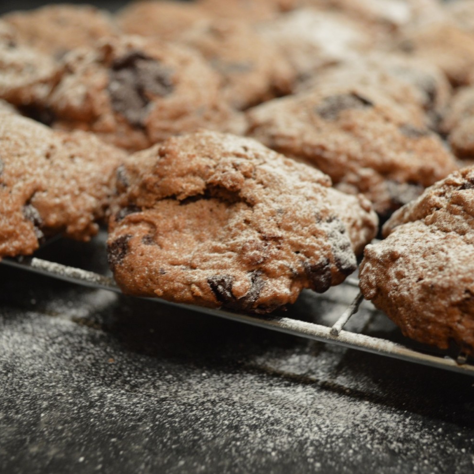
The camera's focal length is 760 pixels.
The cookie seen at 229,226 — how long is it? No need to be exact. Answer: close to 64 mm
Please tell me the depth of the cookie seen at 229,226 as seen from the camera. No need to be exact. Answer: That's 188 mm.
